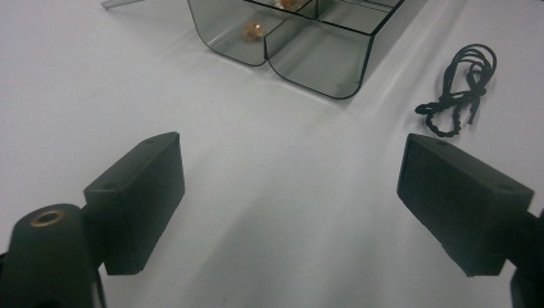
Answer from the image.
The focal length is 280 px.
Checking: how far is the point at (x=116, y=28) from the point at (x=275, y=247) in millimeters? 226
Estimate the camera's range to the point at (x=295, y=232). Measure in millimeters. 116
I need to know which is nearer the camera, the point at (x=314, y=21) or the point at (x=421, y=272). point at (x=421, y=272)
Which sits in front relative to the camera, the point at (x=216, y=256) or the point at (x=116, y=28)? point at (x=216, y=256)
